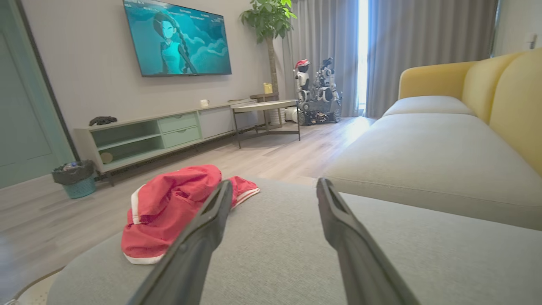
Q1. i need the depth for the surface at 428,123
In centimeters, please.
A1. roughly 100.3 centimeters

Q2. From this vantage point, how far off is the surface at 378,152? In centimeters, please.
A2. roughly 69.4 centimeters

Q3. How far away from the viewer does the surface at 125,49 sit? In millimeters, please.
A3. roughly 1928 millimeters

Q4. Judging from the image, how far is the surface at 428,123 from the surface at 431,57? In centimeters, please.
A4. roughly 265.3 centimeters

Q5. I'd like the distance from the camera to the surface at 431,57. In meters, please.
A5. roughly 2.789 meters

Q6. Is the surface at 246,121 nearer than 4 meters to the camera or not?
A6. yes

